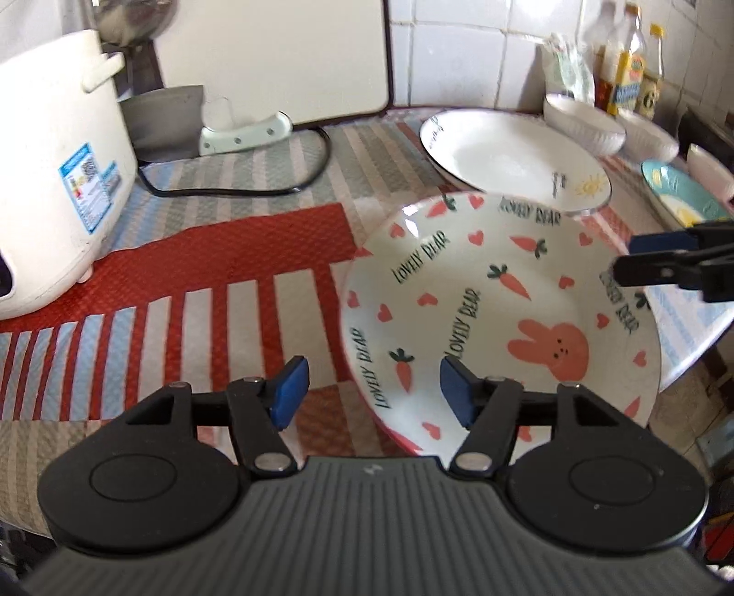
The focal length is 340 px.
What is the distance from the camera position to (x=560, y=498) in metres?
0.045

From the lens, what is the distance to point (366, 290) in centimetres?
19.2

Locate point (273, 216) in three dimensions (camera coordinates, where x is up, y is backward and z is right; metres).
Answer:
(0.056, -0.278, -0.081)

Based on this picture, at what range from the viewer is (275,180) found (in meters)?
0.311

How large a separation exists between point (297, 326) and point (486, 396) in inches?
5.44

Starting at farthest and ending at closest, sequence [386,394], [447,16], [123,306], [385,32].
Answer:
[447,16]
[385,32]
[123,306]
[386,394]

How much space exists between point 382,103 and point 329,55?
0.093m

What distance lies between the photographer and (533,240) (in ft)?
0.755

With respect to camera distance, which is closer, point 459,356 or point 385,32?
point 459,356

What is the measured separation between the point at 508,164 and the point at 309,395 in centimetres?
30.3

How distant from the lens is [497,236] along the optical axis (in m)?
0.235

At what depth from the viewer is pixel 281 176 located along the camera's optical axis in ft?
1.034

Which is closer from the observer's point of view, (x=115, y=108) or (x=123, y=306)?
(x=123, y=306)

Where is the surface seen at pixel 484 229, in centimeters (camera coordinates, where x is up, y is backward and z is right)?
(3.9, -23.6, 8.2)

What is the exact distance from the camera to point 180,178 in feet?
1.060

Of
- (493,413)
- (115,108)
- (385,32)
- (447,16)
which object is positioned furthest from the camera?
(447,16)

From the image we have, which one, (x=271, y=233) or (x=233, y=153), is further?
(x=233, y=153)

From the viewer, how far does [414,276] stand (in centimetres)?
21.7

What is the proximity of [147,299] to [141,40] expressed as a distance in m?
0.286

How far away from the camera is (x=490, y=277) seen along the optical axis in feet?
0.729

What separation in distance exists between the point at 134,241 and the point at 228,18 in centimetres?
25.8

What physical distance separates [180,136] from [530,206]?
37.8 centimetres

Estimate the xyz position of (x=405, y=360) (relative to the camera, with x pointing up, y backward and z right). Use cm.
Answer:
(-4.2, -18.4, 1.9)
